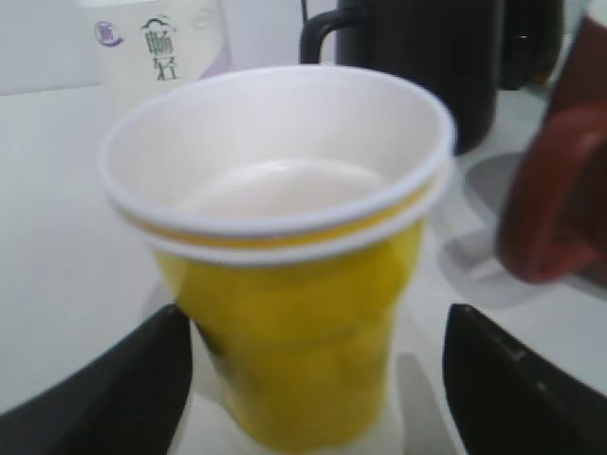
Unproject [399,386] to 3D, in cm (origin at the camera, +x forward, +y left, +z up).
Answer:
(13.4, -2.8, -5.0)

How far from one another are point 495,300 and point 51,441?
0.452 feet

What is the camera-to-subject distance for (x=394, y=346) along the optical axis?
146 mm

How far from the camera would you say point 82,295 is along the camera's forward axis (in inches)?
6.91

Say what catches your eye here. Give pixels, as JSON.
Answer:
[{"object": "yellow cup", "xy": [285, 257]}]

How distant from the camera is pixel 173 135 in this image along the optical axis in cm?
11.4

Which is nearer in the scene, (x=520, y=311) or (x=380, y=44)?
(x=520, y=311)

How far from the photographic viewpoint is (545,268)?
0.143 meters

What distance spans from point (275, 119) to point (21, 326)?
11.8 centimetres

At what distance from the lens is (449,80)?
8.70 inches

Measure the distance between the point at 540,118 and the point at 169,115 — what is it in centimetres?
23.7

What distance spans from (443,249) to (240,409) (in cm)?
10.0

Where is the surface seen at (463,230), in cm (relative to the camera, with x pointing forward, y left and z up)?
(19.1, -6.5, -0.8)

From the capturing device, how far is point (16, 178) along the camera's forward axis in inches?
10.05

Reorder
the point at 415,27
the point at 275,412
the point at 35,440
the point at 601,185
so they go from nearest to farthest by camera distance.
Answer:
1. the point at 35,440
2. the point at 275,412
3. the point at 601,185
4. the point at 415,27

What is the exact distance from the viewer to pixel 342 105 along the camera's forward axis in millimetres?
123

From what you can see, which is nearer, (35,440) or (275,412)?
(35,440)

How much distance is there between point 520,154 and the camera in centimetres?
24.3
